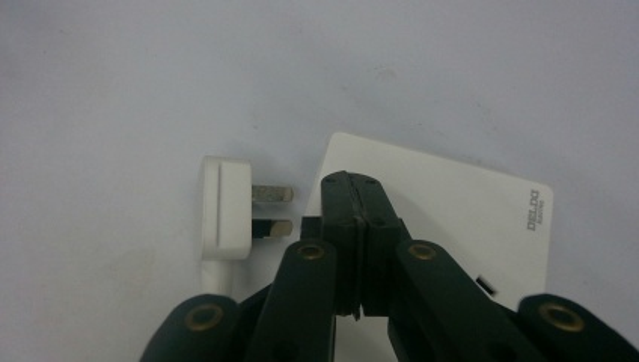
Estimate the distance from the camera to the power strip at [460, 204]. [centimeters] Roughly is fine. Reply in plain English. The depth of the power strip at [460, 204] is 12 centimeters.
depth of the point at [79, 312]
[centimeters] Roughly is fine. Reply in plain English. Seen from the camera, the point at [79, 312] lies at a depth of 13 centimeters.
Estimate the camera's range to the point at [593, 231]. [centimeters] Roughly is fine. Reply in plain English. Along the camera's viewing axis, the point at [593, 231] is 14 centimeters out.
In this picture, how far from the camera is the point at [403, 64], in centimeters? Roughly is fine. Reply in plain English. From the lens, the point at [403, 64] is about 16 centimeters away.
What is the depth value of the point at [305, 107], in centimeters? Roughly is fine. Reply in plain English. The photo places the point at [305, 107] at a depth of 15 centimeters.
